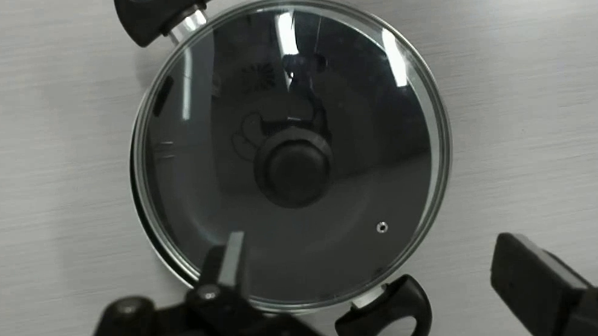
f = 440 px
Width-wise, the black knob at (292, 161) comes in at 0.05 meters.
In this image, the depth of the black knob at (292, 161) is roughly 0.30 meters.
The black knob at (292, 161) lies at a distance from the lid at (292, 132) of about 0.02 meters.
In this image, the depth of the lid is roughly 0.31 meters.
